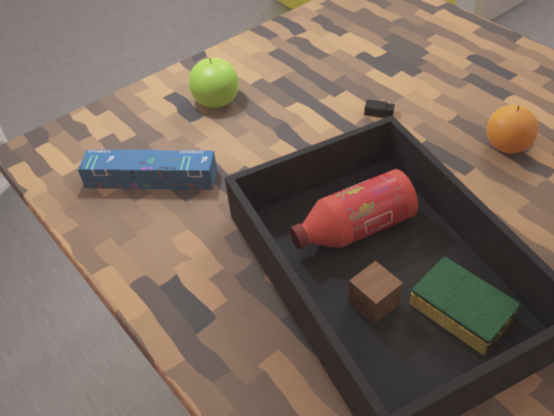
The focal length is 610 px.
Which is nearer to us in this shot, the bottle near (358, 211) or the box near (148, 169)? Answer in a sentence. Of the bottle near (358, 211) and the box near (148, 169), the one in front from the camera's view is the bottle.
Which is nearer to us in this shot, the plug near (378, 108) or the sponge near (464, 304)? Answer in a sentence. Of the plug near (378, 108) and the sponge near (464, 304), the one in front from the camera's view is the sponge.
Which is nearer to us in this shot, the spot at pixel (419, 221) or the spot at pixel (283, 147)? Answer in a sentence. Of the spot at pixel (419, 221) and the spot at pixel (283, 147), the one in front from the camera's view is the spot at pixel (419, 221).
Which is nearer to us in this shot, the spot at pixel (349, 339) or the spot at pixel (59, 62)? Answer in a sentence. Of the spot at pixel (349, 339) and the spot at pixel (59, 62), the one in front from the camera's view is the spot at pixel (349, 339).
